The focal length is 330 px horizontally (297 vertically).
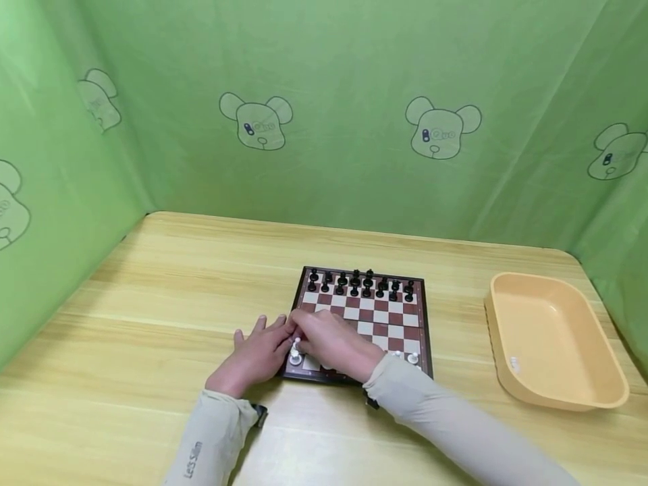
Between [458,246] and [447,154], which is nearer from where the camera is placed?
[447,154]

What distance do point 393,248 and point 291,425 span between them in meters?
0.424

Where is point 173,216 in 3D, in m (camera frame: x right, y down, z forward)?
(-0.362, -0.071, 0.802)

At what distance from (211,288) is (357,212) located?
355 mm

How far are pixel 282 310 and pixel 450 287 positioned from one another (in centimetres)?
33.7

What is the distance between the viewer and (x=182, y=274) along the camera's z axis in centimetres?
65.5

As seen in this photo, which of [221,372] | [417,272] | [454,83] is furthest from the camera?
[417,272]

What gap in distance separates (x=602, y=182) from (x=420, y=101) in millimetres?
394

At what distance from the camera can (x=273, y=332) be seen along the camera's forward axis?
494 mm

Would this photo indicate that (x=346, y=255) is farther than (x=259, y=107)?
Yes

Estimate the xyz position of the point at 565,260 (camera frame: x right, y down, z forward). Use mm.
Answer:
(537, 42, 699)

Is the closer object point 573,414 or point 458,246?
point 573,414

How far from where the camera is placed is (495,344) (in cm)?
54.1

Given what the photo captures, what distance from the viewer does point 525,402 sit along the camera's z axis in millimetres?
476

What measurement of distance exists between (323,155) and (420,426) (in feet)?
1.651

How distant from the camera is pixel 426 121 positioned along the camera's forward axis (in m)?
0.546

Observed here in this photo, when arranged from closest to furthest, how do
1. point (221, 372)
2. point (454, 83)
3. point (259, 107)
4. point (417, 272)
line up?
point (221, 372) → point (454, 83) → point (259, 107) → point (417, 272)

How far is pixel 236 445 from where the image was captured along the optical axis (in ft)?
1.296

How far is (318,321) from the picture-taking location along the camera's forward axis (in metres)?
0.449

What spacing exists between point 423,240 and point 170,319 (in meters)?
0.544

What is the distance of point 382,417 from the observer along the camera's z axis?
0.460 m

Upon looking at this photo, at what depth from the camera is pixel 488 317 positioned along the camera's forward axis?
57.9cm

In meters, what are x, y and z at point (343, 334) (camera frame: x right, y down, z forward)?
(0.026, 0.134, 0.428)
